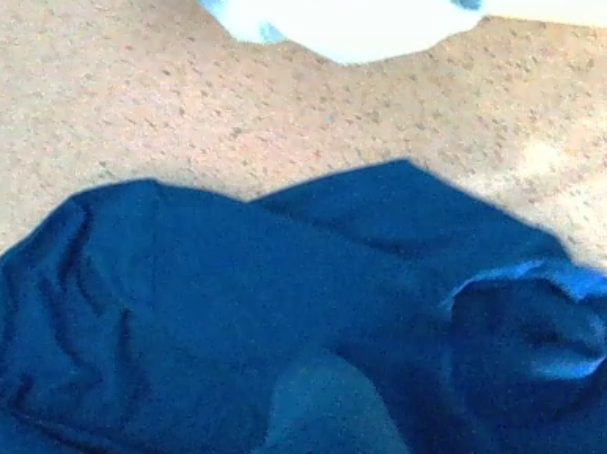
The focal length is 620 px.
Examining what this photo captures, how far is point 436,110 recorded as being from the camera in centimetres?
34.6

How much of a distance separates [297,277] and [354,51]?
0.129m

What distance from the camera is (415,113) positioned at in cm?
35.0

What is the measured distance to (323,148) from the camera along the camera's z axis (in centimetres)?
37.0

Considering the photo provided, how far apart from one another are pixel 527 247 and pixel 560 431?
0.084m

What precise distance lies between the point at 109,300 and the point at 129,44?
189mm

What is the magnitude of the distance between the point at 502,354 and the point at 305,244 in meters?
0.116

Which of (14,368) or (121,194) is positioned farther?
(121,194)

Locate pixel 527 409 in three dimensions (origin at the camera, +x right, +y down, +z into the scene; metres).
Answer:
(0.098, 0.080, 0.265)

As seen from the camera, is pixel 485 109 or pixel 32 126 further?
pixel 32 126

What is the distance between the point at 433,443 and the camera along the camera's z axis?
0.272 m

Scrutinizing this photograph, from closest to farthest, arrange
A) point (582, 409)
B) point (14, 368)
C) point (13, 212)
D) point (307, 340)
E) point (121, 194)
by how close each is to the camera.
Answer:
point (582, 409), point (307, 340), point (14, 368), point (121, 194), point (13, 212)

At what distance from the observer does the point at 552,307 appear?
0.906 feet

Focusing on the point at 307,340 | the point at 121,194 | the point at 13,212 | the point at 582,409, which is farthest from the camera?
the point at 13,212

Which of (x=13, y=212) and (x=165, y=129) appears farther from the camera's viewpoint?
(x=13, y=212)

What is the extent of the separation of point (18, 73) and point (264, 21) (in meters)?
0.322

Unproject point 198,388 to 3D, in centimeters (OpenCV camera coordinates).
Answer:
(-5.7, 8.8, 32.6)

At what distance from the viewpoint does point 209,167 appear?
400 millimetres

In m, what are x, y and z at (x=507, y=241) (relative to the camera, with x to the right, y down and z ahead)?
(0.098, 0.007, 0.297)

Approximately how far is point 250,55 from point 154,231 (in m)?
0.128

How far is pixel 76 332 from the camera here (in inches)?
14.73

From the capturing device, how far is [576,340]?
0.266 metres

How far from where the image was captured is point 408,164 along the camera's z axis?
346 mm
